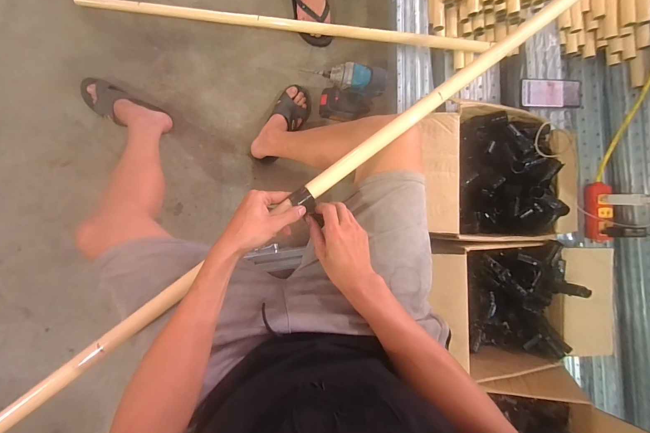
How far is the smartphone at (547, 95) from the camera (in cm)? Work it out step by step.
Edges: (520, 93), (581, 93)
Physical size parallel to the image plane ~ 15.8 cm
Apparent size = 581 - 520 = 61 px
Focal length ~ 310 px
Depth = focal length * physical size / apparent size = 310 * 15.8 / 61 = 80.3 cm
